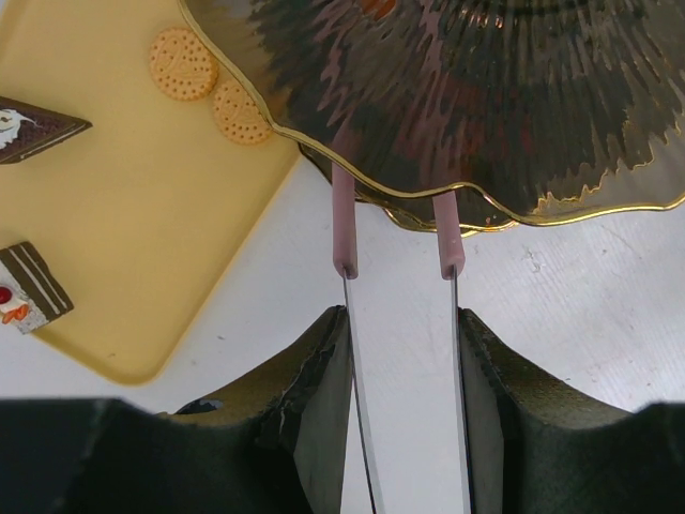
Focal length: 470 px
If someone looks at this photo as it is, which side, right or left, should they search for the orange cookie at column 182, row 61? Left.
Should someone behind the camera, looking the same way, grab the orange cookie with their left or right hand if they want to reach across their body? Right.
